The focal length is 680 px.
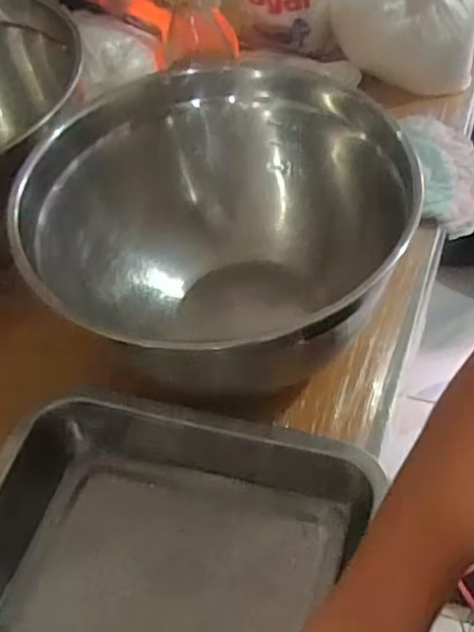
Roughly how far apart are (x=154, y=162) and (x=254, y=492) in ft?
0.878

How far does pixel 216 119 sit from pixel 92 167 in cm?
11.6

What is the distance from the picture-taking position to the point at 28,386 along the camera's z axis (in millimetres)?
652

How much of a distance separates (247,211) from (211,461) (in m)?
0.234

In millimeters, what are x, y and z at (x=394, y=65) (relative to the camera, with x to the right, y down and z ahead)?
(171, -270, 716)

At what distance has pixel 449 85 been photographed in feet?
2.352

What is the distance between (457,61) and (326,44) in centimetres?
15.5

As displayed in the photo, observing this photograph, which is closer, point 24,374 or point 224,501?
point 224,501

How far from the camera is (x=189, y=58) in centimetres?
66.2

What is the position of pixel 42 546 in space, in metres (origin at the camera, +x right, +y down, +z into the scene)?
(-0.128, 0.157, 0.485)

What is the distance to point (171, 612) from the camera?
17.67 inches

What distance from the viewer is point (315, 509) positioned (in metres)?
0.463

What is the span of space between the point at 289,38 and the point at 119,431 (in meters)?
0.497

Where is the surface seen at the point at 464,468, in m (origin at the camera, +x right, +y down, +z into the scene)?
(0.110, 0.074, 0.311)

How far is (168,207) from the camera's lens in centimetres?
55.3

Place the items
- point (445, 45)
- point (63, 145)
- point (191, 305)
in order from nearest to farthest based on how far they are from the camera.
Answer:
point (63, 145) < point (191, 305) < point (445, 45)

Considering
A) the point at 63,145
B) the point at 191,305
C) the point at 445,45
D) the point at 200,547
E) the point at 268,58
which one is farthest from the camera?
the point at 268,58

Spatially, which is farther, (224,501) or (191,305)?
(191,305)

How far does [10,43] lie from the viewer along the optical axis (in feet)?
2.262

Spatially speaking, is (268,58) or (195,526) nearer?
(195,526)

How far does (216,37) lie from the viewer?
0.643 metres

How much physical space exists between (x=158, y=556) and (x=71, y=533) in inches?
2.51

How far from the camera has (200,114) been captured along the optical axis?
572 mm
